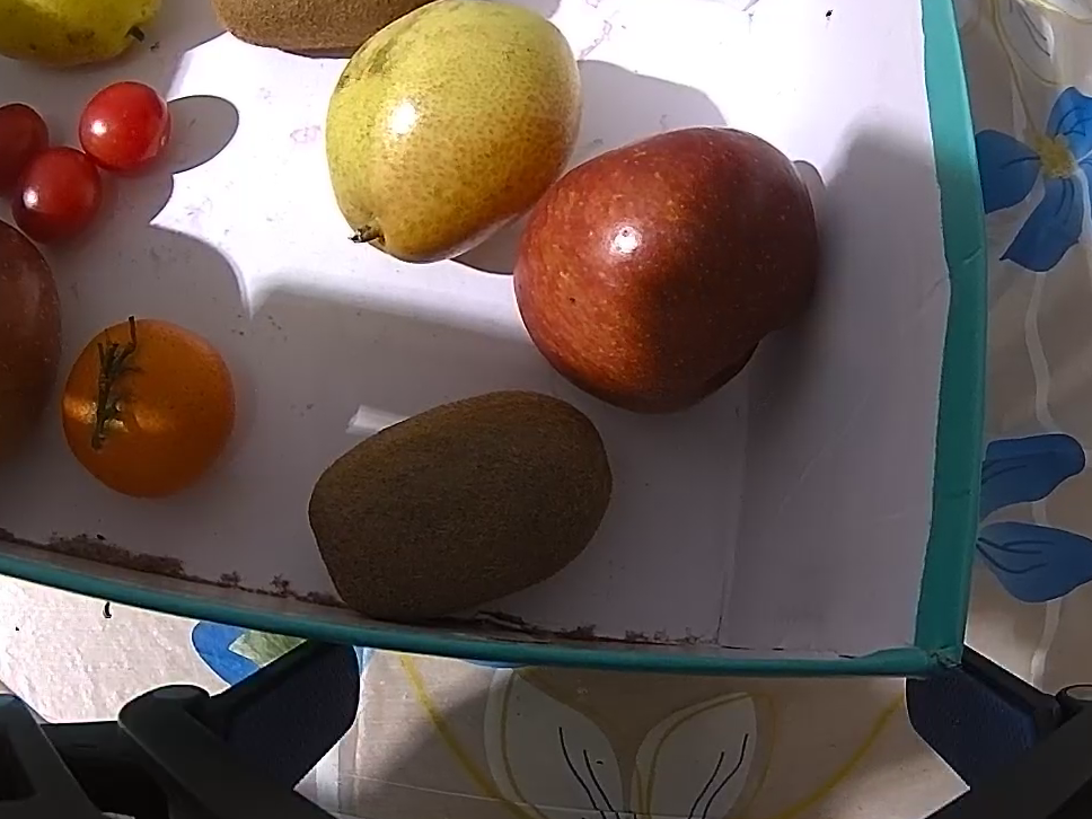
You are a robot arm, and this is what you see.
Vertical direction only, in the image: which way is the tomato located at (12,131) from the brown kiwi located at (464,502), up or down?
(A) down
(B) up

(B) up

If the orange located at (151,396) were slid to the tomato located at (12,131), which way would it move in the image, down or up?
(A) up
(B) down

(A) up

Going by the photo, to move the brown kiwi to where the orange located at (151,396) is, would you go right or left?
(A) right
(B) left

(B) left

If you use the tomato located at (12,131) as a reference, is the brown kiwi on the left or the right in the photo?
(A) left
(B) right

(B) right

